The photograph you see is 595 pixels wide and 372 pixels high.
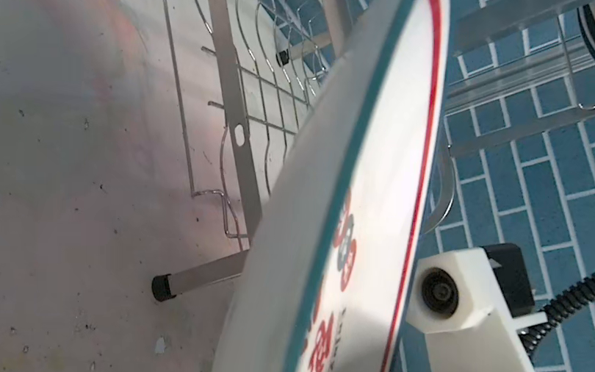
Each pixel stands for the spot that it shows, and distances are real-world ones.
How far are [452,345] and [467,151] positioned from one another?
23.38 inches

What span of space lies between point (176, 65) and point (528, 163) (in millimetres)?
604

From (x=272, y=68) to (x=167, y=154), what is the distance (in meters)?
0.253

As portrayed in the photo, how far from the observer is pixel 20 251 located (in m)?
0.212

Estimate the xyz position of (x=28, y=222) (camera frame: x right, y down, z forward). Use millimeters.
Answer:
(-132, 16, 221)

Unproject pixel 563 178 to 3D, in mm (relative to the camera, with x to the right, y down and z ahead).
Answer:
(352, -2, 795)

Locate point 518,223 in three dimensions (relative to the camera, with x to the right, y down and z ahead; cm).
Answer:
(30.3, 5.7, 80.2)

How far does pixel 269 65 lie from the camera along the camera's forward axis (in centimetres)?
56.7

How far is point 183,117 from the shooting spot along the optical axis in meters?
0.372

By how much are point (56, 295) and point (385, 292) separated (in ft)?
0.519

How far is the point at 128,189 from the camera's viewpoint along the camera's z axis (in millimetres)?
297

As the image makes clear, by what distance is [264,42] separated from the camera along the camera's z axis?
57.7 centimetres

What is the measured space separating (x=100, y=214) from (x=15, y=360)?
0.095m

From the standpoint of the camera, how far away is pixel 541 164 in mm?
812

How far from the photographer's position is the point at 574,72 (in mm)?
822

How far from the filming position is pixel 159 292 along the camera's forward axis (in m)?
0.297

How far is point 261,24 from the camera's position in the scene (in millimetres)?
583
